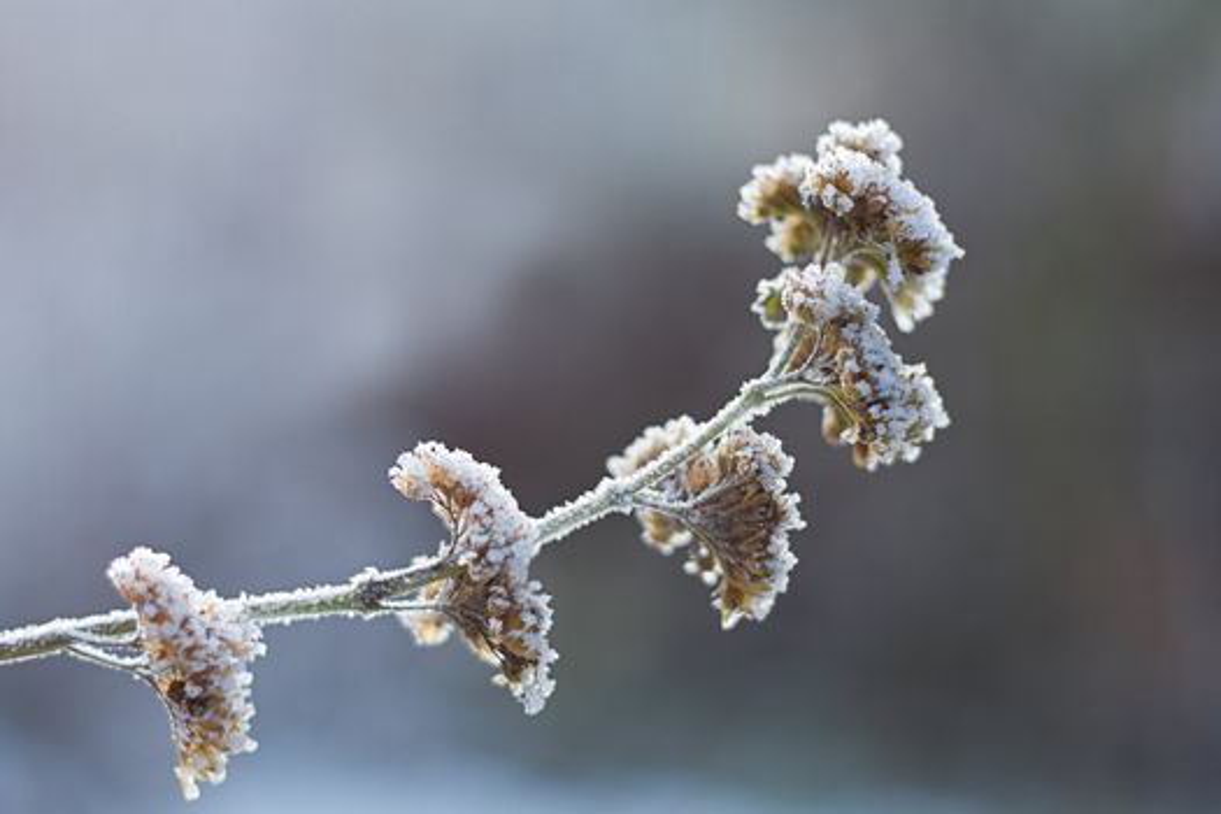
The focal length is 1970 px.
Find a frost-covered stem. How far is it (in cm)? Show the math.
Pixel: (663, 463)
Opposite edges: (540, 540), (787, 380)
Apparent size = sqrt((787 - 540)**2 + (540 - 380)**2) = 294 px
Real size ~ 2.3 cm
Depth = focal length * real size / apparent size = 1970 * 2.3 / 294 = 15.4 cm
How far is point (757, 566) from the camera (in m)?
0.155
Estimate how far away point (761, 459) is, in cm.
15.4
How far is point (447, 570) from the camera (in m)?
0.143
